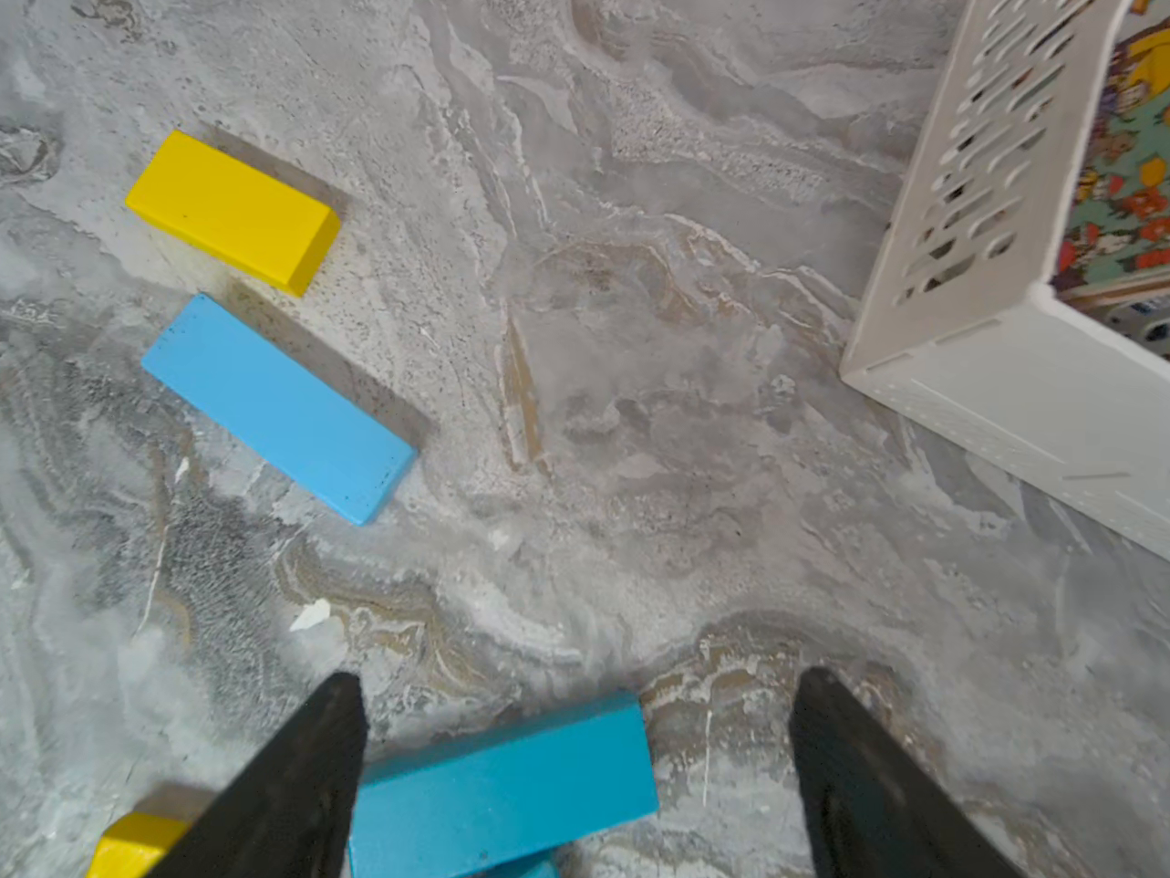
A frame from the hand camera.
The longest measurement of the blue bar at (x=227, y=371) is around 0.088 metres.
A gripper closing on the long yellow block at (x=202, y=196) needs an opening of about 0.032 metres.
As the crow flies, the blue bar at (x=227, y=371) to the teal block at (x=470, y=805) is 0.145 metres.
